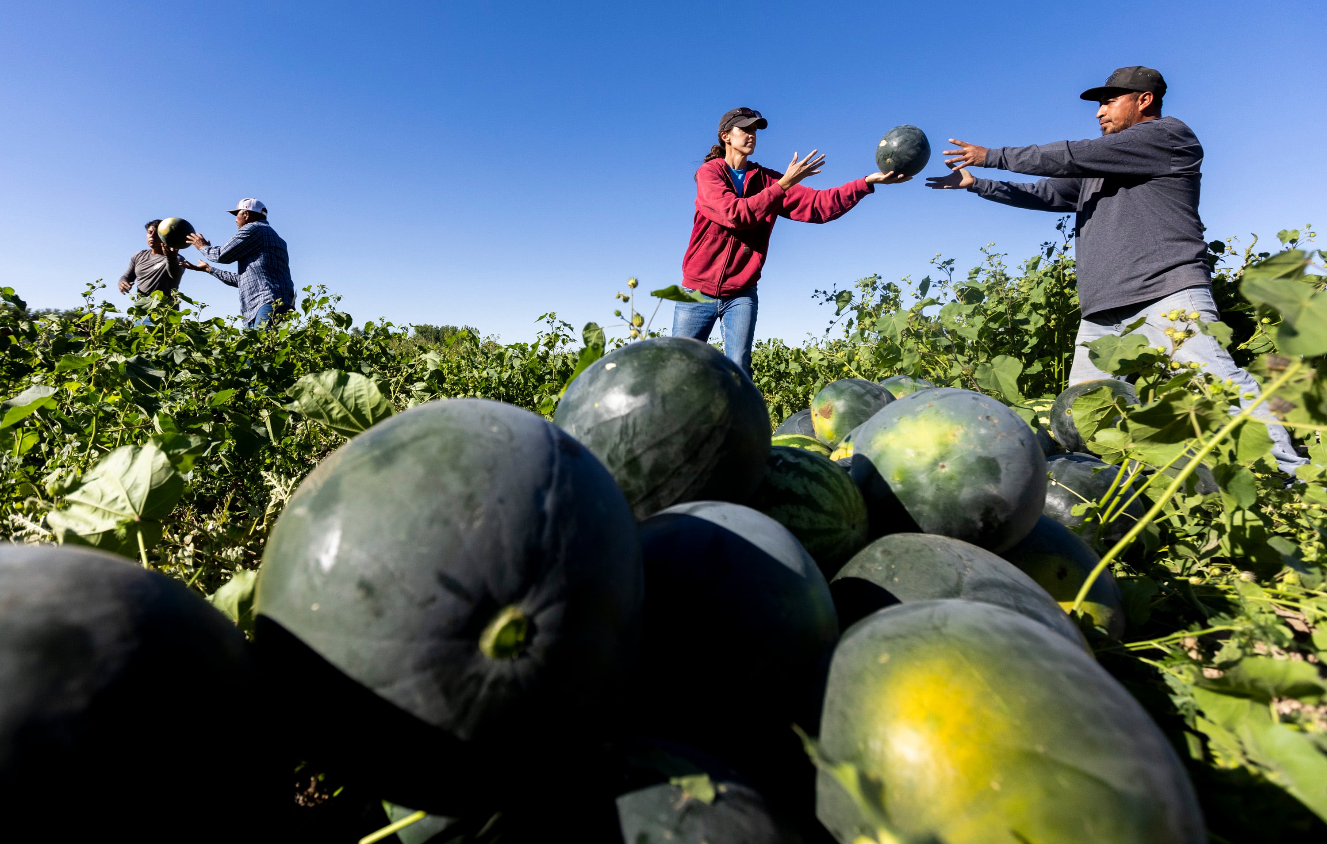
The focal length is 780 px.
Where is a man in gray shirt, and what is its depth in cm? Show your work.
Position in the image: (1125, 226)
Endpoints: (1082, 94), (1293, 473)
Span in the image = √((1293 - 1082)² + (473 - 94)²) = 434 px
Real span ≈ 110.3 cm
Distance from the camera = focal length · real span / span in the image = 780 · 110.3 / 434 = 198.2 cm
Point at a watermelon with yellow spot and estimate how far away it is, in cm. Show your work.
Position in the image: (950, 469)
Endpoints: (853, 446), (1045, 490)
Span in the image = √((1045 - 853)² + (490 - 446)²) = 197 px
Real span ≈ 26.1 cm
Distance from the camera = focal length · real span / span in the image = 780 · 26.1 / 197 = 103.3 cm
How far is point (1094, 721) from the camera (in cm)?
61.1
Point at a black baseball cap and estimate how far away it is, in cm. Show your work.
Position in the image: (1127, 84)
Endpoints: (1079, 94), (1164, 80)
Span in the image = √((1164 - 1079)² + (94 - 80)²) = 86 px
Real span ≈ 22.9 cm
Distance from the camera = focal length · real span / span in the image = 780 · 22.9 / 86 = 207.7 cm
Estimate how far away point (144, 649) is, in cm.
57.2
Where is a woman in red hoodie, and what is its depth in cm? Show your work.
Position in the image: (747, 228)
Endpoints: (694, 337), (795, 154)
Span in the image = √((795 - 694)² + (337 - 154)²) = 209 px
Real span ≈ 63.3 cm
Distance from the camera = focal length · real span / span in the image = 780 · 63.3 / 209 = 236.2 cm
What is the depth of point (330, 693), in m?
0.62
